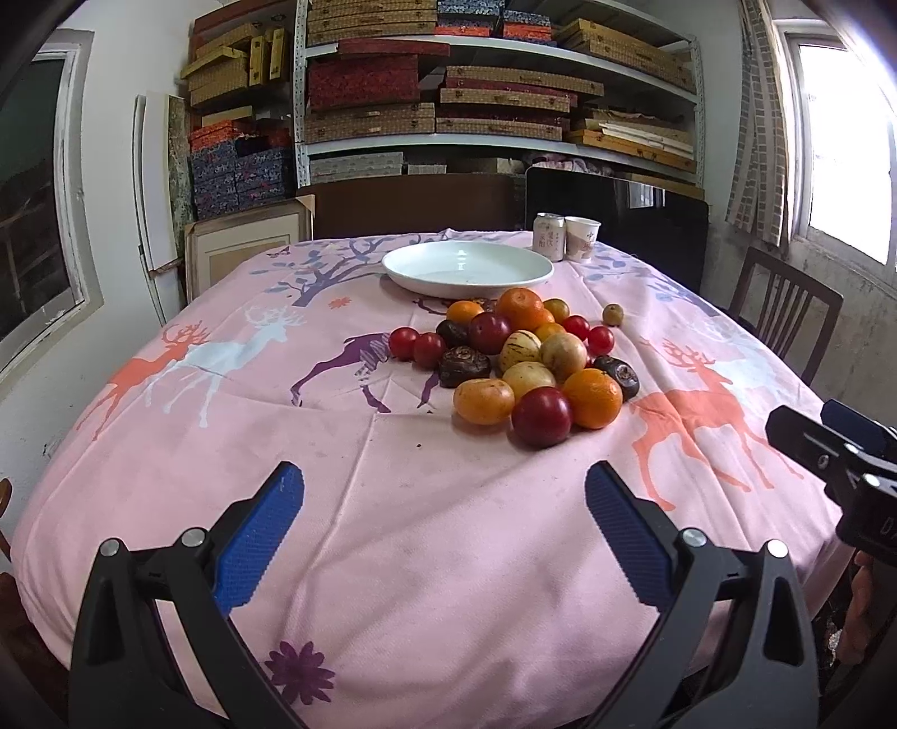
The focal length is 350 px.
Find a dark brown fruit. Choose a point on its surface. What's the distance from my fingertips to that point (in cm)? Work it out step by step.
Where the fingertips would meet: at (442, 459), depth ≈ 13.1 cm
Dark brown fruit: at (462, 363), depth ≈ 28.1 cm
Ahead = object depth - fingertip depth = 28.1 - 13.1 = 15.0 cm
Right of the fingertips ≈ 1.6 cm
Down from the fingertips ≈ -4.0 cm
Straight-line distance = sqrt(ahead^2 + right^2 + down^2) = sqrt(15.0^2 + 1.6^2 + (-4.0)^2) = 15.6 cm
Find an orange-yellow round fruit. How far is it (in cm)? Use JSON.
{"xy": [593, 393], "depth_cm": 22.1}
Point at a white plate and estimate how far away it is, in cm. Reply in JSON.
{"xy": [443, 269], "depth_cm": 53.8}
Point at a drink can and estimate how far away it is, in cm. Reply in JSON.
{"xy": [549, 241], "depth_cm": 60.0}
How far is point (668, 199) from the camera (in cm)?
116.4
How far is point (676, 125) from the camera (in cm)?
113.8
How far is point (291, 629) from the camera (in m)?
0.109
